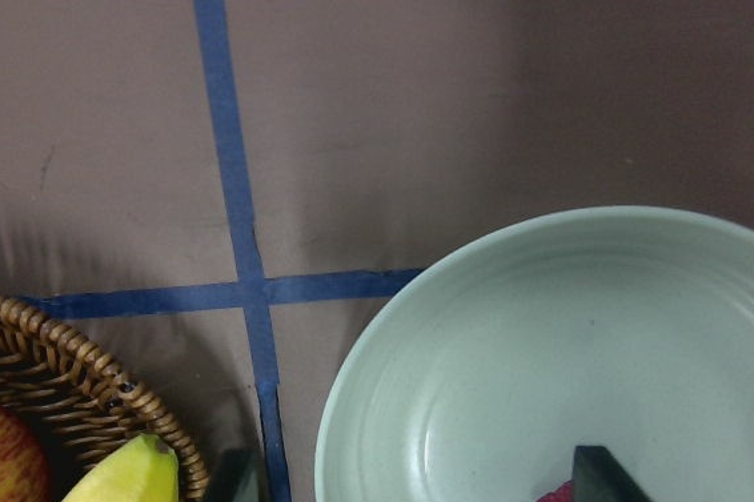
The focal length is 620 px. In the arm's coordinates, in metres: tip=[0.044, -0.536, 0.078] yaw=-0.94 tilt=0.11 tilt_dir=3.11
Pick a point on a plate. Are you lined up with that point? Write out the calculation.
Plate: pixel (618, 326)
Where the gripper would land: (418, 369)
Error right in the picture: about 0.069 m
Error up in the picture: about 0.015 m
Picture right, in the arm's axes = (cos(yaw), sin(yaw)) = (cos(-0.94), sin(-0.94)) = (0.590, -0.808)
Picture up, in the arm's axes = (-sin(yaw), cos(yaw)) = (0.808, 0.590)
Move = error right * picture right + error up * picture up = 0.069 * (0.590, -0.808) + 0.015 * (0.808, 0.590) = (0.053, -0.047) m
Target = tip + move = (0.044, -0.536) + (0.053, -0.047) = (0.097, -0.583) m
Distance to move = sqrt(0.053^2 + (-0.047)^2) = 0.071 m
Lined up (within 0.02 m)? 0.071 >= 0.02, so no
